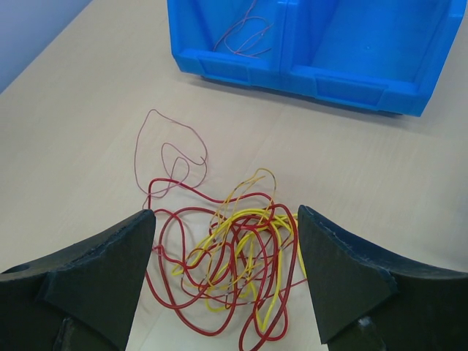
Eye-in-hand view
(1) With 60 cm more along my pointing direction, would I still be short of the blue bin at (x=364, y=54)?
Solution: no
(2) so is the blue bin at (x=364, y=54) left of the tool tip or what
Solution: no
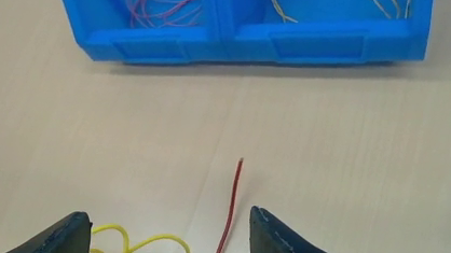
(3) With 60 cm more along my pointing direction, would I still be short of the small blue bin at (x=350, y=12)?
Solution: no
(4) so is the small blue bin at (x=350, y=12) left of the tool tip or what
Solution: no
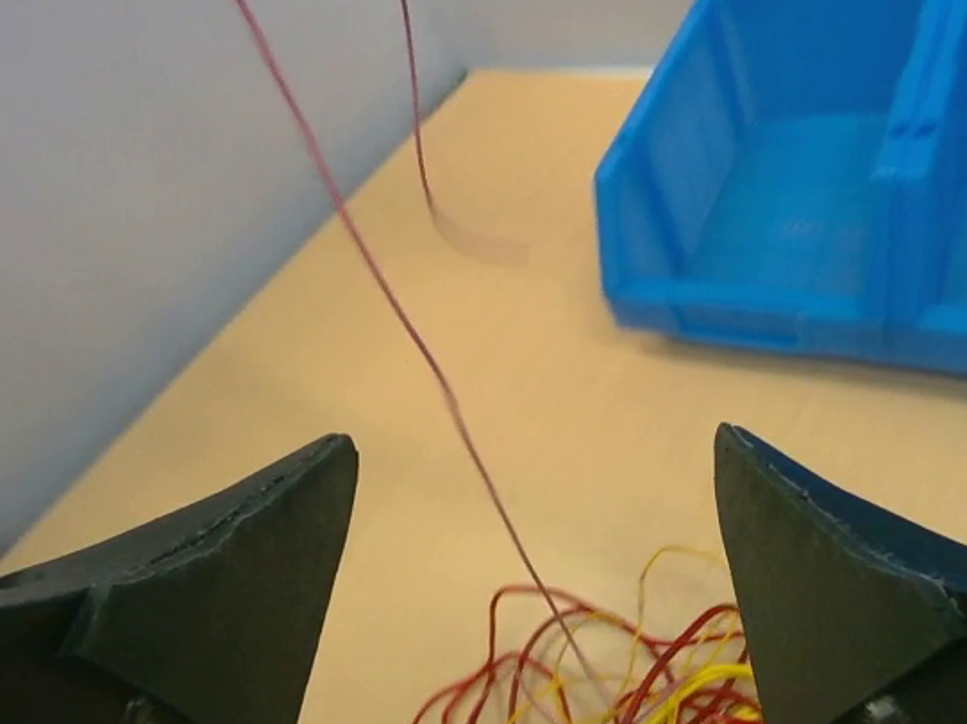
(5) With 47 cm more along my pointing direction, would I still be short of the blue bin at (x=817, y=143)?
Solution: no
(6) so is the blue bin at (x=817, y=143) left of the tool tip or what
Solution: no
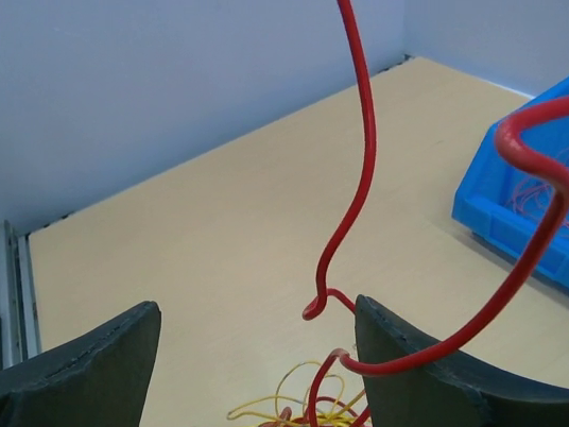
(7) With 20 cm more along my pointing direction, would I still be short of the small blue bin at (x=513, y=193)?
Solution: yes
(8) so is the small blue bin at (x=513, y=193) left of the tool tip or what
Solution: no
